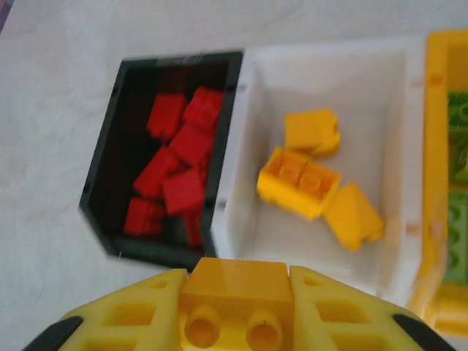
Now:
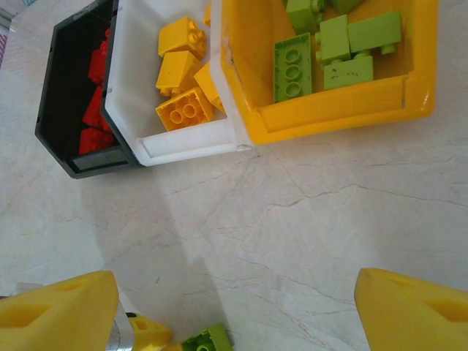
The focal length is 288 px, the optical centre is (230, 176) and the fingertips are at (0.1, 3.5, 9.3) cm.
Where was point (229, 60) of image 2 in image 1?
[442, 262]
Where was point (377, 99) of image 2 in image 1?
out of view
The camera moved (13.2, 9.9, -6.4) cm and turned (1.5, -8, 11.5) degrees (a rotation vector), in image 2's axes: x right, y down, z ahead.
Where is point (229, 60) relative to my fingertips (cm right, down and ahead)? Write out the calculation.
Same point in image 1: (442, 262)
Lens distortion: small
Corrected for the turn = (442, 262) rotated by (-1.5, 8, -11.5) degrees = (530, 227)
Disparity in x = 530 - 229 = 301 px
Pixels from centre = 530 - 230 = 300 px
Depth = (focal length * move right - pixels from centre * move ahead) / disparity = (288 * 13.2 - 300 * (-6.4)) / 301 = (3801.6 - (-1920)) / 301 = 5721.6 / 301 = 19.0 cm
Right of the camera = (x - centre x) * depth / focal length = (229 - 230) * 19.0 / 288 = -0.1 cm
Down from the camera = (y - centre y) * depth / focal length = (60 - 176) * 19.0 / 288 = -7.7 cm
Offset = (right, down, depth) - fingertips = (-0.1, -7.7, 19.0) - (0.1, 3.5, 9.3) = (-0.2, -11.2, 9.7) cm
Between the fingers? no
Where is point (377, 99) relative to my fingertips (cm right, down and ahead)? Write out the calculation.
Same point in image 1: out of view, so can't triangulate
Depth ≈ 17.7 cm
Right of the camera = (x - centre x) * depth / focal length = (377 - 230) * 17.7 / 288 = 9.0 cm
Down from the camera = (y - centre y) * depth / focal length = (99 - 176) * 17.7 / 288 = -4.7 cm
Offset = (right, down, depth) - fingertips = (9.0, -4.7, 17.7) - (0.1, 3.5, 9.3) = (8.9, -8.2, 8.4) cm
Between the fingers? no
